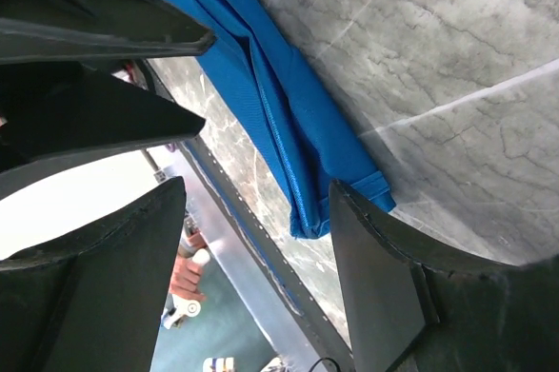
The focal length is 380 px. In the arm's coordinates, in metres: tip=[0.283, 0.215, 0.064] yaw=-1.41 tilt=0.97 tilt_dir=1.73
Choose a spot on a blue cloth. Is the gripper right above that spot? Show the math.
Blue cloth: at (262, 76)
Going straight down, the gripper lands at: (322, 149)
Offset right in the image ≈ -0.042 m
Offset up in the image ≈ 0.013 m
Image right, in the arm's axes = (cos(yaw), sin(yaw)) = (cos(-1.41), sin(-1.41)) = (0.160, -0.987)
Image up, in the arm's axes = (-sin(yaw), cos(yaw)) = (0.987, 0.160)
Move = offset right × image right + offset up × image up = -0.042 × (0.160, -0.987) + 0.013 × (0.987, 0.160) = (0.006, 0.044) m
Goal = tip + move = (0.283, 0.215) + (0.006, 0.044) = (0.289, 0.259) m
Length of the move = √(0.006² + 0.044²) = 0.044 m
Lined up (within 0.02 m)? 0.044 ≥ 0.02, so no
